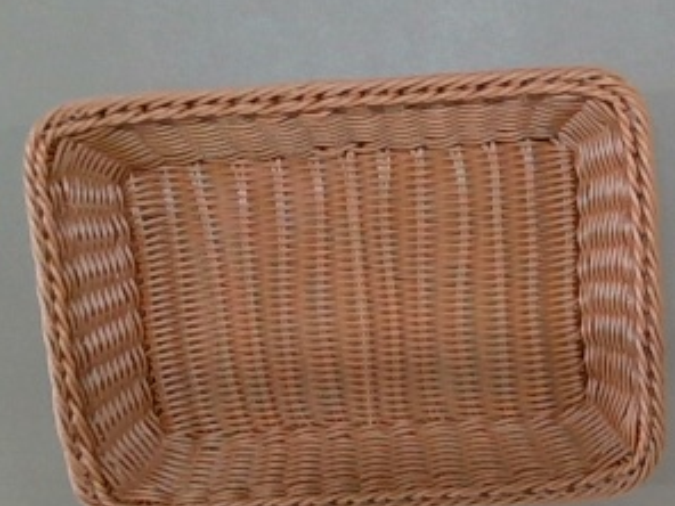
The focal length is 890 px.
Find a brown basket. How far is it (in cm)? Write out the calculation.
Position in the image: (345, 99)
Endpoints: (41, 317), (657, 278)
Size in the image = √((657 - 41)² + (317 - 278)²) = 617 px
True size ≈ 34.1 cm
Distance from the camera = focal length × true size / size in the image = 890 × 34.1 / 617 = 49.2 cm
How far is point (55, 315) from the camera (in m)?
0.486
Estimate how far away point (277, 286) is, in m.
0.546
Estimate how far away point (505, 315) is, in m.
0.550
